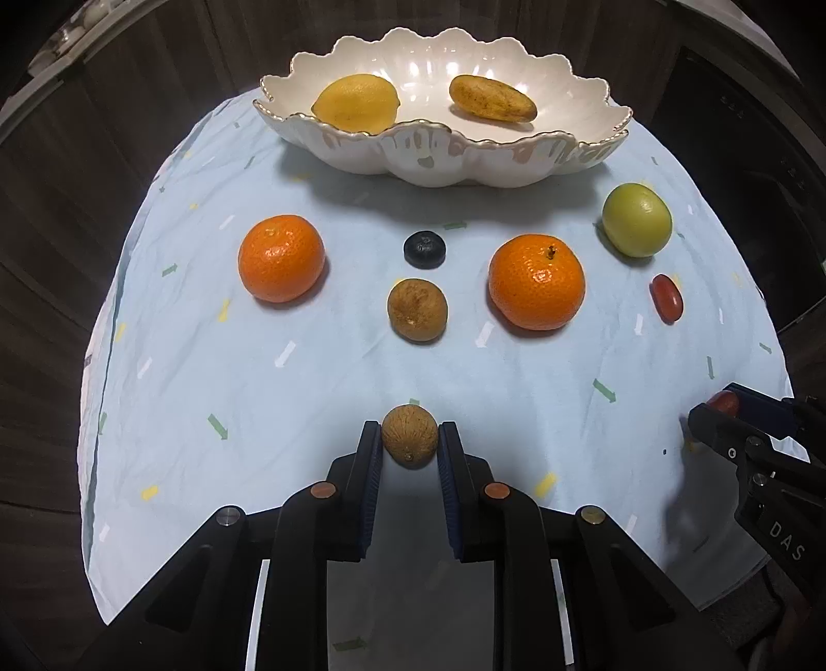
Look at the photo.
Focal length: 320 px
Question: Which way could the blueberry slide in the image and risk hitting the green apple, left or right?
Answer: right

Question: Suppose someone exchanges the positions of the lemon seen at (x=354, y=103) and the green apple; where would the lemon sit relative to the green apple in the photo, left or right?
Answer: right

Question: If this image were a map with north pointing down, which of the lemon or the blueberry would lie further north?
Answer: the blueberry

